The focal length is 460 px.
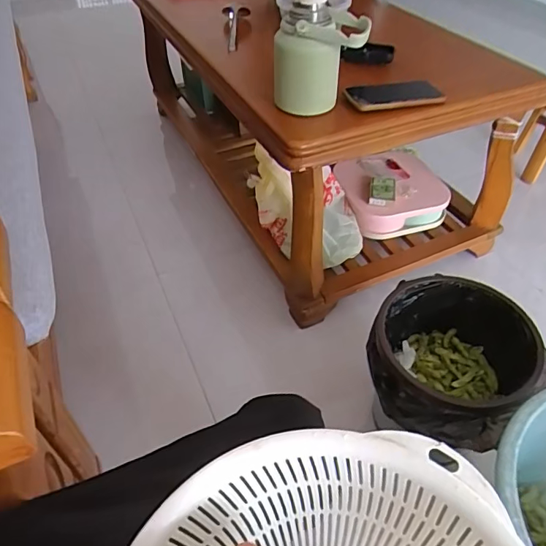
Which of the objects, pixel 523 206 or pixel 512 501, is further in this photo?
pixel 523 206

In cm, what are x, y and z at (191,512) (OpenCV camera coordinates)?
(-5.5, 16.4, 32.4)

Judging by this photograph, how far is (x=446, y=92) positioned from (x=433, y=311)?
0.370 m

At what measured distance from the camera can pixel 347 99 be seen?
75.8cm

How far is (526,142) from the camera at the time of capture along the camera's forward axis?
4.339 feet

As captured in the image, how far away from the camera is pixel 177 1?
1326 mm

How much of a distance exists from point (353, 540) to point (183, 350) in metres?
0.643

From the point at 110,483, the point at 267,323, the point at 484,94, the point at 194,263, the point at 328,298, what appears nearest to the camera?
the point at 110,483

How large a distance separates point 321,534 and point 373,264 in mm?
691

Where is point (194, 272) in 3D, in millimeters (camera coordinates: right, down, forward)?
(-197, -2, 1166)

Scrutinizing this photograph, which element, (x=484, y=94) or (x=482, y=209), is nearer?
(x=484, y=94)

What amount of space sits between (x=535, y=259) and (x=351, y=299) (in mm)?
495

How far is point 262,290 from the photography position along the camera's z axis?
3.639ft

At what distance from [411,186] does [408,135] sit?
13.52 inches

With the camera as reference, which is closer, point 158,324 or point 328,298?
point 328,298

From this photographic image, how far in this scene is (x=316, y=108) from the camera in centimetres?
73.9

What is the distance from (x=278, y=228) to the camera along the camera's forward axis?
3.480 ft

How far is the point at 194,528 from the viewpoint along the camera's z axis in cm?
33.3

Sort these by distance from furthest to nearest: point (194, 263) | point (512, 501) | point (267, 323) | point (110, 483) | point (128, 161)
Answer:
point (128, 161) → point (194, 263) → point (267, 323) → point (512, 501) → point (110, 483)

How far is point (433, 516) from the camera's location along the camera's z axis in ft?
1.032

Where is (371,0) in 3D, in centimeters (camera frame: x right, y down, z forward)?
(26.1, -72.2, 120.5)

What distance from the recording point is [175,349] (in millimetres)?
945

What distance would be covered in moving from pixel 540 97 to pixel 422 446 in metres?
0.766
